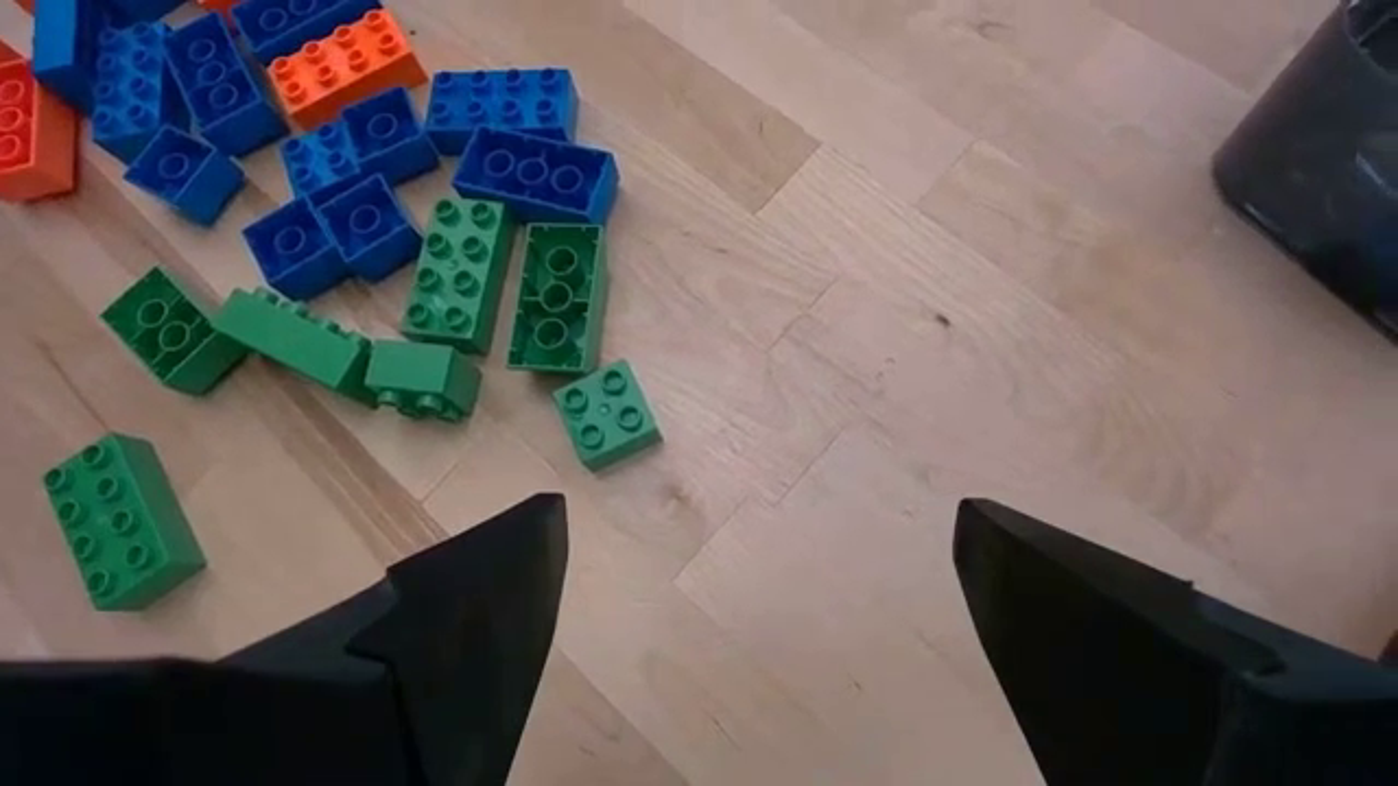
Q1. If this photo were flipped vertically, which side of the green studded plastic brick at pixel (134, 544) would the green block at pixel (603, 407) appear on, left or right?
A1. right

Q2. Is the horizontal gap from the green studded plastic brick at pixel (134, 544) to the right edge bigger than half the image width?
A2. yes

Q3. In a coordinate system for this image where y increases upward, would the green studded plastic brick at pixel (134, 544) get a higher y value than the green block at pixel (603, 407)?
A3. no

